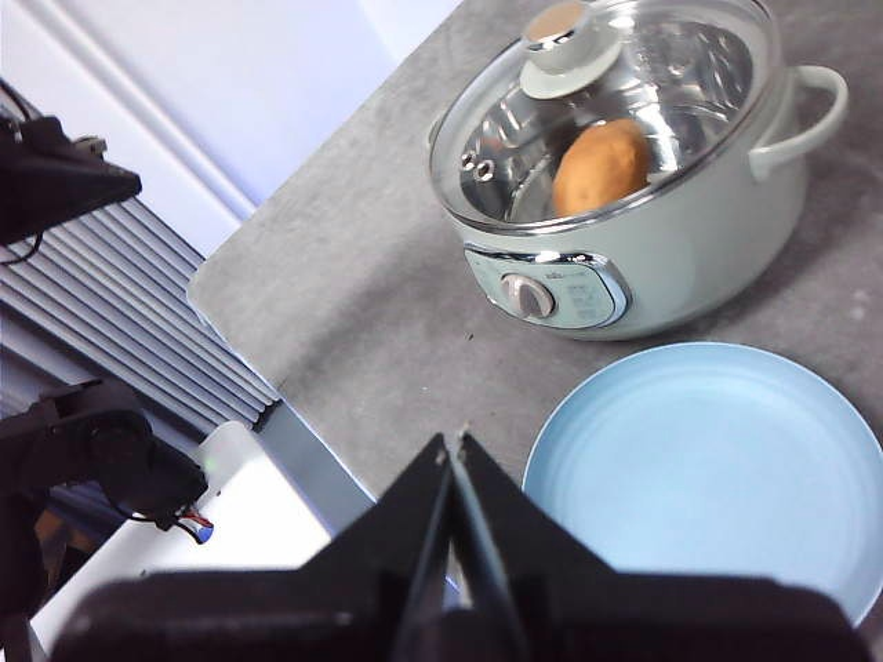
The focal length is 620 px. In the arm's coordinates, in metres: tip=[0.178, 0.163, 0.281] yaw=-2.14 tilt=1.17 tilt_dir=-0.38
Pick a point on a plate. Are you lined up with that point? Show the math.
Plate: pixel (718, 468)
Spot straight below the gripper: below the image
Gap right in the image ≈ 0.060 m
Gap up in the image ≈ 0.121 m
Image right, in the arm's axes = (cos(yaw), sin(yaw)) = (cos(-2.14), sin(-2.14)) = (-0.539, -0.842)
Image up, in the arm's axes = (-sin(yaw), cos(yaw)) = (0.842, -0.539)
Move = gap right * image right + gap up * image up = 0.060 * (-0.539, -0.842) + 0.121 * (0.842, -0.539) = (0.070, -0.116) m
Target = tip + move = (0.178, 0.163) + (0.070, -0.116) = (0.248, 0.047) m
Length of the move = sqrt(0.070^2 + (-0.116)^2) = 0.135 m
Lined up (within 0.02 m)? 0.135 >= 0.02, so no
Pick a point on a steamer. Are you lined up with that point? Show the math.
Steamer: pixel (650, 264)
Spot straight below the gripper: below the image
Gap right in the image ≈ 0.057 m
Gap up in the image ≈ 0.213 m
Image right, in the arm's axes = (cos(yaw), sin(yaw)) = (cos(-2.14), sin(-2.14)) = (-0.539, -0.842)
Image up, in the arm's axes = (-sin(yaw), cos(yaw)) = (0.842, -0.539)
Move = gap right * image right + gap up * image up = 0.057 * (-0.539, -0.842) + 0.213 * (0.842, -0.539) = (0.149, -0.163) m
Target = tip + move = (0.178, 0.163) + (0.149, -0.163) = (0.327, 0.000) m
Length of the move = sqrt(0.149^2 + (-0.163)^2) = 0.221 m
Lined up (within 0.02 m)? 0.221 >= 0.02, so no
